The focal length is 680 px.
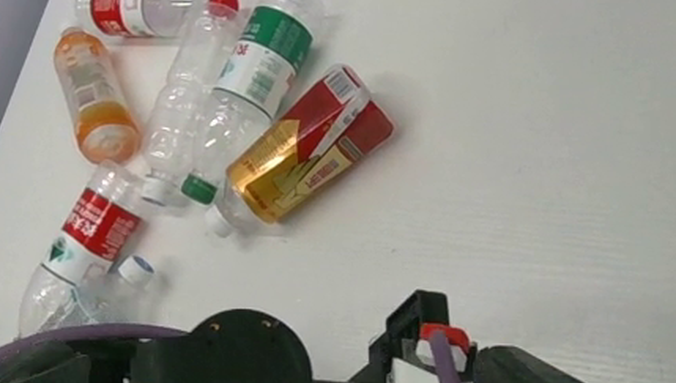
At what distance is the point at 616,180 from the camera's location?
50.6cm

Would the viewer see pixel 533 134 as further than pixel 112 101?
No

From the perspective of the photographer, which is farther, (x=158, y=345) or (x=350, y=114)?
(x=350, y=114)

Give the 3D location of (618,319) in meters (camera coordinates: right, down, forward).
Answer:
(0.188, 0.087, 0.465)

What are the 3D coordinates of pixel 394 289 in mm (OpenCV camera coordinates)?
(45, 79, 547)

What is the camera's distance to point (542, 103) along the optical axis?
55.7 centimetres

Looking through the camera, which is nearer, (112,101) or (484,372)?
(484,372)

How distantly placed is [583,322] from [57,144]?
642mm

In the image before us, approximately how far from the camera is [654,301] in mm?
461

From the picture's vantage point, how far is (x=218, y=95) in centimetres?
64.5

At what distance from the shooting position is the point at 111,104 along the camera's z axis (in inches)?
28.78

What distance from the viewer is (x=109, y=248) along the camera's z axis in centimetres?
66.5

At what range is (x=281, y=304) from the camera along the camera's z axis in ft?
1.932

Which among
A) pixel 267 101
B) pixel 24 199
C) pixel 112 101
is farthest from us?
pixel 24 199

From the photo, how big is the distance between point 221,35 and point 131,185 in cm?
17.5

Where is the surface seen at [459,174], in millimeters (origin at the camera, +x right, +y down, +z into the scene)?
(97, -13, 564)

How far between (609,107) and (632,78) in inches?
1.09

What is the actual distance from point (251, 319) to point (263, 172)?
0.990 ft

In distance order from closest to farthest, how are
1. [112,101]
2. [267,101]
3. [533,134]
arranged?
1. [533,134]
2. [267,101]
3. [112,101]

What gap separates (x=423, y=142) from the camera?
0.590m

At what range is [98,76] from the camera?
76.3cm

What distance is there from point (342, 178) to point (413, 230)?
0.089m

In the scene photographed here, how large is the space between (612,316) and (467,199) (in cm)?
14.1
